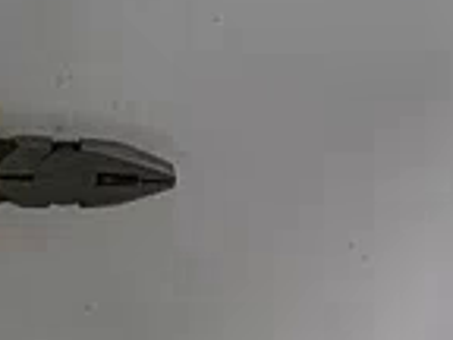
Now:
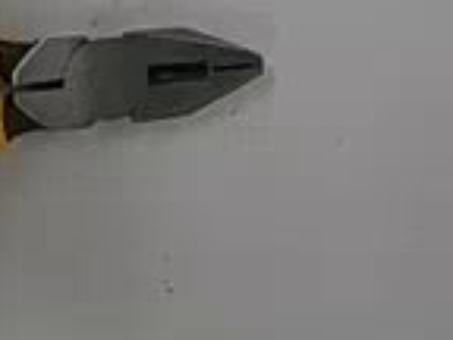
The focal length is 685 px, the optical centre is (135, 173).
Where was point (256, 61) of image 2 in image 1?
[172, 179]
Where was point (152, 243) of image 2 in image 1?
[79, 280]
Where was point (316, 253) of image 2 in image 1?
[193, 297]
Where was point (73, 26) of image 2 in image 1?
[42, 126]
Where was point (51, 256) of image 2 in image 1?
[4, 281]
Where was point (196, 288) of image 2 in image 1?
[106, 311]
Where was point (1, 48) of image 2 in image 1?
out of view
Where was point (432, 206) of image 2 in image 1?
[275, 275]
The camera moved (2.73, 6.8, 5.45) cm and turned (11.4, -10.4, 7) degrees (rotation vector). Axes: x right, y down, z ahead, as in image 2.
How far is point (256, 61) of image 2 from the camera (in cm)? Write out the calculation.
In image 1: (172, 179)
Lens distortion: small
Without the rotation = (172, 179) rotated by (-11.4, 10.4, -7) degrees = (311, 307)
Parallax in y = 307 − 61 = 246 px
Pixels from centre = 307 − 173 = 134 px
Depth = (focal length × move down − pixels from centre × move ahead) ÷ parallax = (685 × 6.8 − 134 × 5.45) ÷ 246 = (4658 − 730.3) ÷ 246 = 3927.7 ÷ 246 = 16.0 cm
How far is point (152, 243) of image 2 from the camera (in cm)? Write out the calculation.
In image 1: (79, 280)
Lens distortion: small
Without the rotation = (79, 280) rotated by (-11.4, 10.4, -7) degrees = (227, 425)
Parallax in y = 425 − 243 = 182 px
Pixels from centre = 425 − 173 = 252 px
Depth = (focal length × move down − pixels from centre × move ahead) ÷ parallax = (685 × 6.8 − 252 × 5.45) ÷ 182 = (4658 − 1373.4) ÷ 182 = 3284.6 ÷ 182 = 18.0 cm
